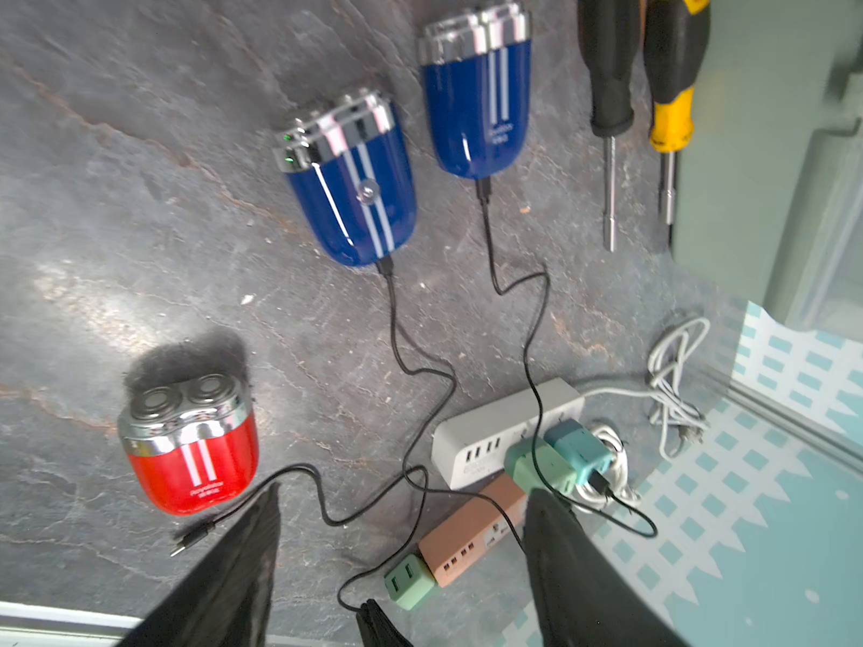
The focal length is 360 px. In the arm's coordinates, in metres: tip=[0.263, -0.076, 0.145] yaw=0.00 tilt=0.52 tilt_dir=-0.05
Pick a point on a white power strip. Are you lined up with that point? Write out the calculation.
White power strip: at (473, 439)
Spot straight below the gripper: (281, 306)
Gap right in the picture ≈ 0.129 m
Gap up in the picture ≈ -0.135 m
Picture right, in the arm's axes = (cos(yaw), sin(yaw)) = (cos(0.00), sin(0.00)) = (1.000, 0.000)
Picture up, in the arm's axes = (-sin(yaw), cos(yaw)) = (0.000, 1.000)
Move = gap right × picture right + gap up × picture up = 0.129 × (1.000, 0.000) + (-0.135) × (0.000, 1.000) = (0.129, -0.135) m
Target = tip + move = (0.263, -0.076) + (0.129, -0.135) = (0.392, -0.211) m
Length of the move = √(0.129² + (-0.135)²) = 0.187 m
Lined up (within 0.02 m)? 0.187 ≥ 0.02, so no
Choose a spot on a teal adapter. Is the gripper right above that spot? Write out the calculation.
Teal adapter: at (585, 452)
Spot straight below the gripper: (281, 306)
Gap right in the picture ≈ 0.225 m
Gap up in the picture ≈ -0.164 m
Picture right, in the arm's axes = (cos(yaw), sin(yaw)) = (cos(0.00), sin(0.00)) = (1.000, 0.000)
Picture up, in the arm's axes = (-sin(yaw), cos(yaw)) = (0.000, 1.000)
Move = gap right × picture right + gap up × picture up = 0.225 × (1.000, 0.000) + (-0.164) × (0.000, 1.000) = (0.225, -0.164) m
Target = tip + move = (0.263, -0.076) + (0.225, -0.164) = (0.488, -0.240) m
Length of the move = √(0.225² + (-0.164)²) = 0.278 m
Lined up (within 0.02 m)? 0.278 ≥ 0.02, so no
